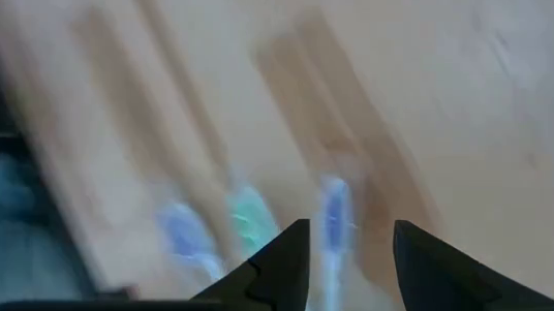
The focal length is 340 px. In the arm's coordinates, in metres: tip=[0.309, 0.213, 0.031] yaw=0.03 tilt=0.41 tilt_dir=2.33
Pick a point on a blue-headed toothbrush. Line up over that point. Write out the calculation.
Blue-headed toothbrush: at (335, 231)
Going straight down, the gripper lands at: (368, 212)
Error right in the image ≈ -0.015 m
Error up in the image ≈ -0.010 m
Image right, in the arm's axes = (cos(yaw), sin(yaw)) = (cos(0.03), sin(0.03)) = (1.000, 0.030)
Image up, in the arm's axes = (-sin(yaw), cos(yaw)) = (-0.030, 1.000)
Move = error right · image right + error up · image up = -0.015 · (1.000, 0.030) + (-0.010) · (-0.030, 1.000) = (-0.015, -0.010) m
Goal = tip + move = (0.309, 0.213) + (-0.015, -0.010) = (0.294, 0.203) m
Length of the move = √((-0.015)² + (-0.010)²) = 0.018 m
Lined up before moving (within 0.02 m)? 0.018 < 0.02, so yes
